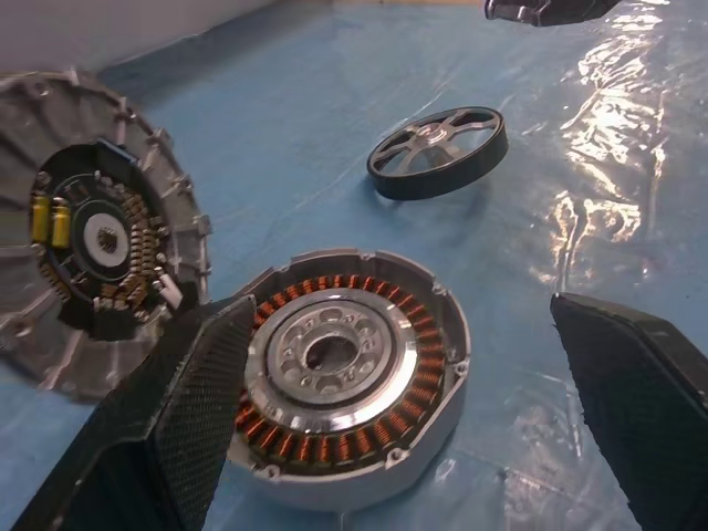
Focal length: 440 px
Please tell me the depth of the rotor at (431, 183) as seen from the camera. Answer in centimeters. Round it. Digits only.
23

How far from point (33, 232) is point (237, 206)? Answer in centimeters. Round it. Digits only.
18

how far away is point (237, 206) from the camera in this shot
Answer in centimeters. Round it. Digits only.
28

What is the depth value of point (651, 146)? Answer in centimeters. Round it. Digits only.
27

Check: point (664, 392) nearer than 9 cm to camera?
Yes

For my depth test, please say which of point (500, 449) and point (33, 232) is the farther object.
point (500, 449)

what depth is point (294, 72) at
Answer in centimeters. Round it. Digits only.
45

